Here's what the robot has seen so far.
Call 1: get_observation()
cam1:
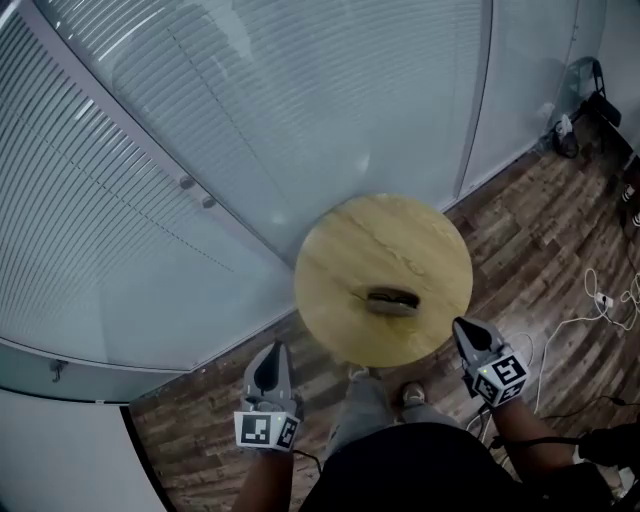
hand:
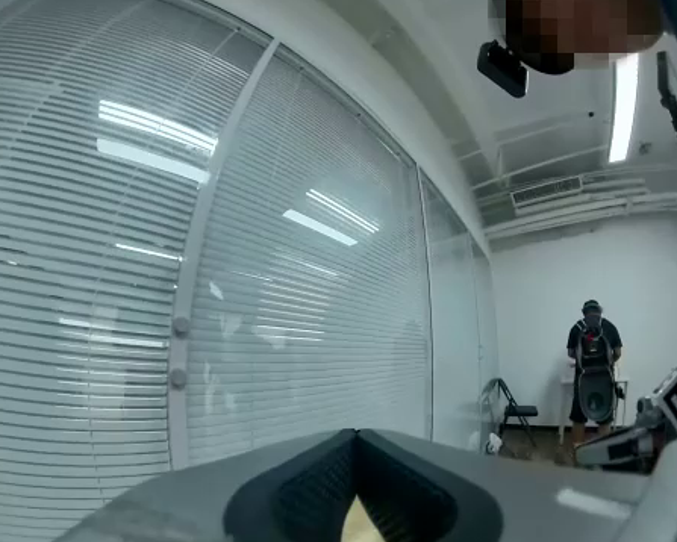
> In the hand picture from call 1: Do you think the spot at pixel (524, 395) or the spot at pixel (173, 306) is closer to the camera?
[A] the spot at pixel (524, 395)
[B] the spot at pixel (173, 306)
[B]
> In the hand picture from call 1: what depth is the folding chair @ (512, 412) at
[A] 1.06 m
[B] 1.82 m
[B]
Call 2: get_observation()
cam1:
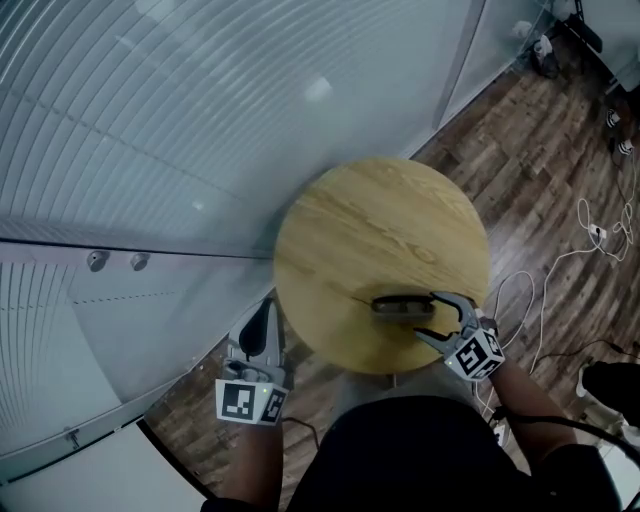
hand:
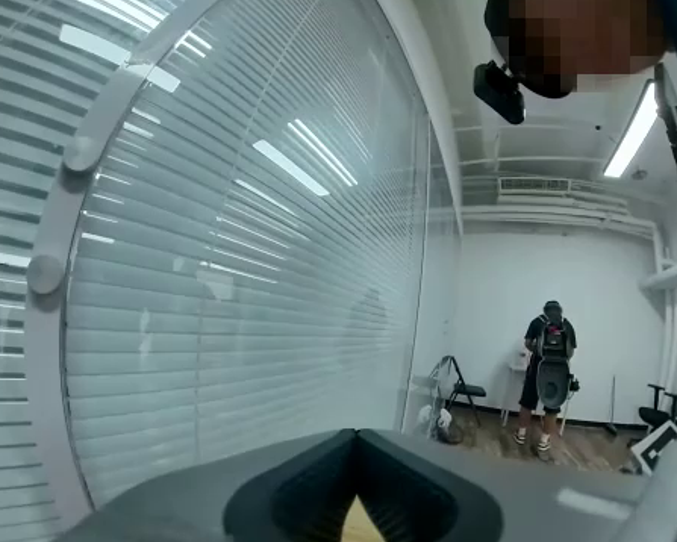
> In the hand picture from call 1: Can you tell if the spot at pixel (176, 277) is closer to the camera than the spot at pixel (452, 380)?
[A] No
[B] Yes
[B]
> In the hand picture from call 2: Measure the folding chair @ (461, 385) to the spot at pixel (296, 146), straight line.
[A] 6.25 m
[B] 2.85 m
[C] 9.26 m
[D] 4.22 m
[B]
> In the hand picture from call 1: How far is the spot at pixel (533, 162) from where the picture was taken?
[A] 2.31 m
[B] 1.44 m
[A]
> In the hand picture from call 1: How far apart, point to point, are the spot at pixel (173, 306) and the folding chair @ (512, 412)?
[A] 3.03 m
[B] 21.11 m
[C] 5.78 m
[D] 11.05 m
[A]
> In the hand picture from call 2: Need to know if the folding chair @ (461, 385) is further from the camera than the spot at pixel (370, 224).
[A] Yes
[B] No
[A]
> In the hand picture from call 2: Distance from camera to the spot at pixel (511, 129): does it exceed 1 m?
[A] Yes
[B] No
[A]
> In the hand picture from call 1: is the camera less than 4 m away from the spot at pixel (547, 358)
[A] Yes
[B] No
[A]
